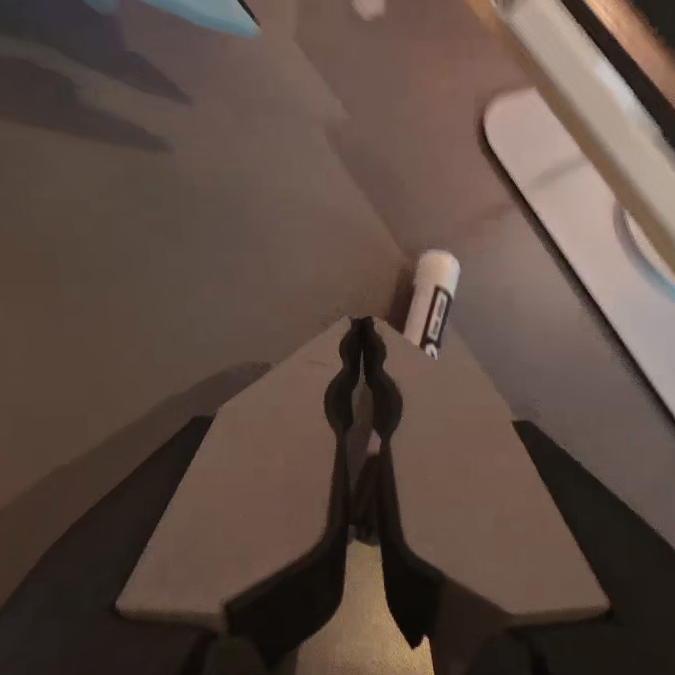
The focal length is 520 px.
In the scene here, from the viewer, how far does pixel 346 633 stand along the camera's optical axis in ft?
0.55

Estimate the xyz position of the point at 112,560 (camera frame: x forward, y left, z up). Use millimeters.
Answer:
(69, 30, -30)

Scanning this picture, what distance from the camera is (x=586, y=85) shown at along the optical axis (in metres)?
0.17

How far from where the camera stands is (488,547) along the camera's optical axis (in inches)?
2.72

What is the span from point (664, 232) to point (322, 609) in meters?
0.15

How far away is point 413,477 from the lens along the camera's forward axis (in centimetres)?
8.2

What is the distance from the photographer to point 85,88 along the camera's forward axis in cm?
23.2

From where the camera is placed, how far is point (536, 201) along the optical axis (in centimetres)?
26.9

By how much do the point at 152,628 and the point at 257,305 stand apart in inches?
6.14

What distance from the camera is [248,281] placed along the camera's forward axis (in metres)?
0.21

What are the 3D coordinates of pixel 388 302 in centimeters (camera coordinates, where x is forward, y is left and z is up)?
(22.6, -2.3, 1.4)

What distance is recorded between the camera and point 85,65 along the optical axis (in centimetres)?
23.7

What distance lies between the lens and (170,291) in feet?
0.67

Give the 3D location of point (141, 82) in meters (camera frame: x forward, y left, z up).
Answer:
(0.241, 0.084, 0.110)
